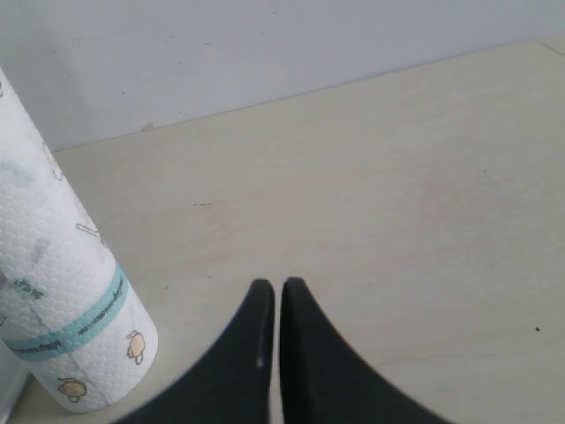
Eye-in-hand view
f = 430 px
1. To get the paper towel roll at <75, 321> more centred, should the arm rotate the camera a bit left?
yes
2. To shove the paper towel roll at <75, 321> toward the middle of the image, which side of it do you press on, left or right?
left
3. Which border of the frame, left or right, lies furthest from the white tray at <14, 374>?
right
